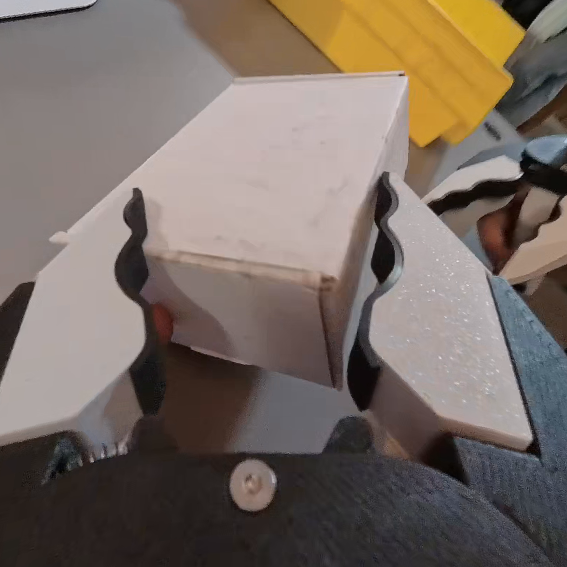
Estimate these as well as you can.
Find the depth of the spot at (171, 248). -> 121 mm
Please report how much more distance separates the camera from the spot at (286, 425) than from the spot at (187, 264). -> 86 mm
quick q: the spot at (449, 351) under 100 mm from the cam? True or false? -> true
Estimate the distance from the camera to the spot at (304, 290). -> 111 mm
